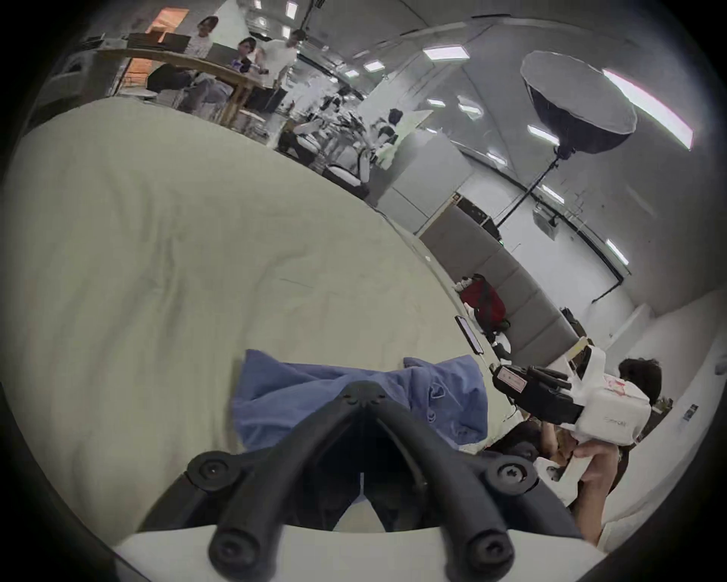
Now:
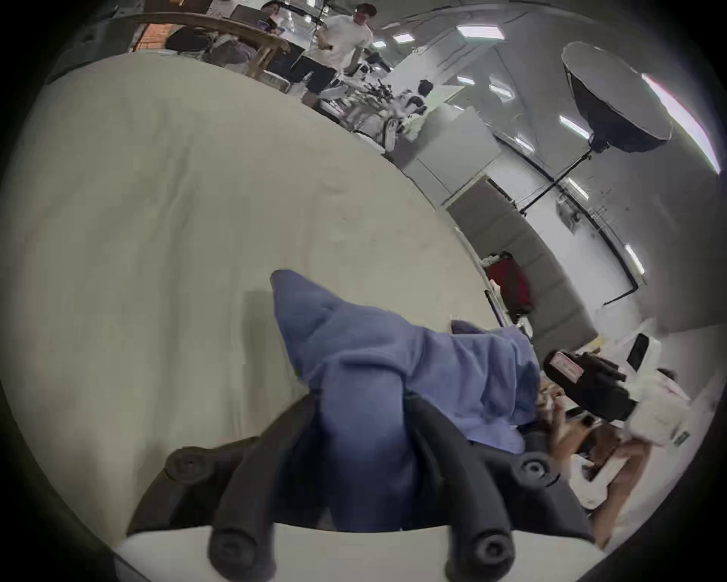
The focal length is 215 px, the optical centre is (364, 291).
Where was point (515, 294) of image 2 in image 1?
[489, 314]
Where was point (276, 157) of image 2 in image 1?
[246, 231]
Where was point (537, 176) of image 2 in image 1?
[511, 188]
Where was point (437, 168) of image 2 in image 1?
[412, 194]
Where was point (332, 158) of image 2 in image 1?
[298, 217]
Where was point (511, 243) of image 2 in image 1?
[483, 264]
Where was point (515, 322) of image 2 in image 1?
[491, 341]
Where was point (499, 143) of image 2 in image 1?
[472, 161]
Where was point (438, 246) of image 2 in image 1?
[403, 284]
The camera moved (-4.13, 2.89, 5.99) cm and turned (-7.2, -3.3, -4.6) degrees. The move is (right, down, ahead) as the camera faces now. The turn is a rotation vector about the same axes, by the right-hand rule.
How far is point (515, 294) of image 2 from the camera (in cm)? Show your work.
In image 1: (489, 314)
Lens distortion: too large to triangulate
Estimated depth ~ 78.6 cm
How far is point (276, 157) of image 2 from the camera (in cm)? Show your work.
In image 1: (246, 231)
Lens distortion: too large to triangulate
Estimated depth ~ 22.5 cm
